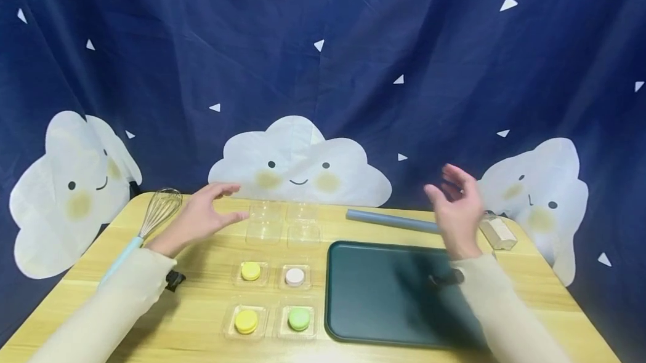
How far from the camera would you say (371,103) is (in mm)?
594

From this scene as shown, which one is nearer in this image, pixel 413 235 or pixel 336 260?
pixel 336 260

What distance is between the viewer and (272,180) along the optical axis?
716 millimetres

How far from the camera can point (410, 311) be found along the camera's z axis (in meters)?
0.543

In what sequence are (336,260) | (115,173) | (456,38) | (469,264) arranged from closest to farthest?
1. (469,264)
2. (456,38)
3. (336,260)
4. (115,173)

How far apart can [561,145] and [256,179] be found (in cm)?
70.8

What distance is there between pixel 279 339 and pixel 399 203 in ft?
1.471

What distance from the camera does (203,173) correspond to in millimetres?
719

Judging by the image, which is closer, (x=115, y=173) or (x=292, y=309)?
(x=292, y=309)

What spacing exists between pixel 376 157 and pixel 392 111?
129 mm

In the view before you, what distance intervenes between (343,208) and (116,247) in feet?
1.653

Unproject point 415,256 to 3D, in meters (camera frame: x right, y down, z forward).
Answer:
(0.201, 0.183, 0.639)

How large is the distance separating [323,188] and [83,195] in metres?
0.505

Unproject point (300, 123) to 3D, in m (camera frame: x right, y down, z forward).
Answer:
(-0.049, -0.142, 0.630)

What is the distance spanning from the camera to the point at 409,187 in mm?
740

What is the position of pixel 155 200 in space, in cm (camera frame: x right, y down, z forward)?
(-39.2, 5.0, 67.7)

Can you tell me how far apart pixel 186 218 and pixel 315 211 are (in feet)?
1.103

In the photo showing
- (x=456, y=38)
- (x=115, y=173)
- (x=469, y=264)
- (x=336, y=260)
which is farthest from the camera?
(x=115, y=173)

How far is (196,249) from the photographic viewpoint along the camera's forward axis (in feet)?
1.997

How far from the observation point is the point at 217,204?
2.403 feet

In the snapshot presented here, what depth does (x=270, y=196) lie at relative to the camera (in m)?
0.743

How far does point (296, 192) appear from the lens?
736mm

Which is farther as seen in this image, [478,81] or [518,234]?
[518,234]
